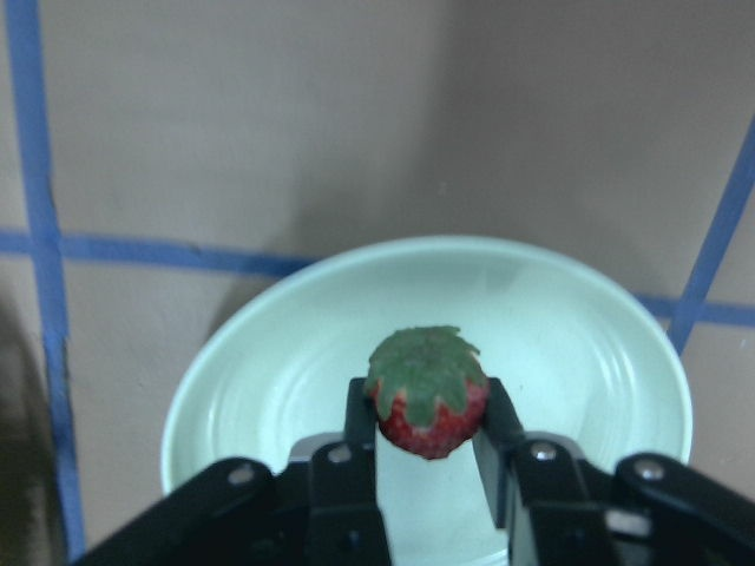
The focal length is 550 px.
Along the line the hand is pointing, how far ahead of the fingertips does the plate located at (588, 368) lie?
Around 2.2 inches
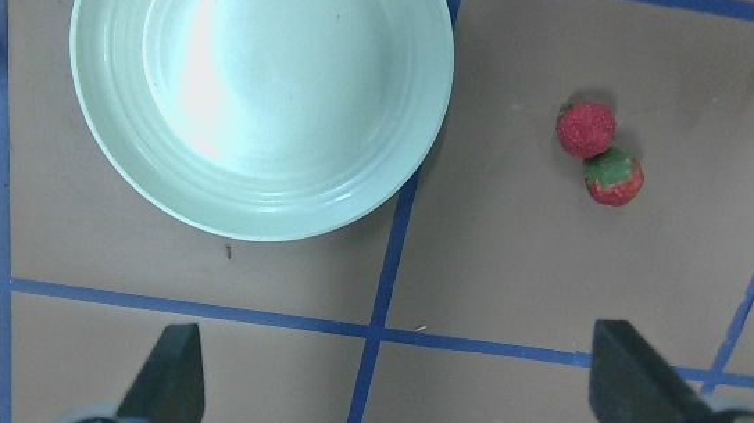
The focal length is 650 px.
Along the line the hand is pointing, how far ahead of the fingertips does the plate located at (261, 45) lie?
Around 8.4 inches
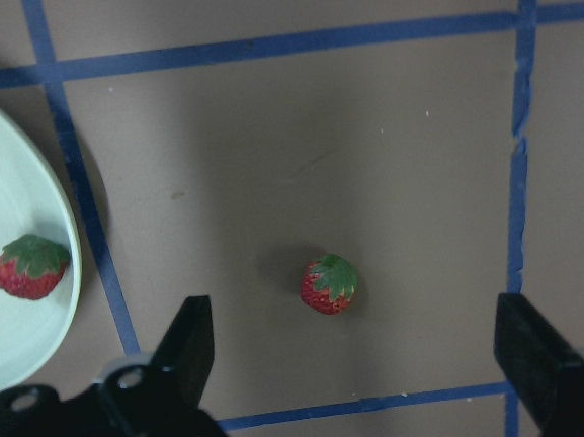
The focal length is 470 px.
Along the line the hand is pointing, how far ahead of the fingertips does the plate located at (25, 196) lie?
Around 3.6 inches
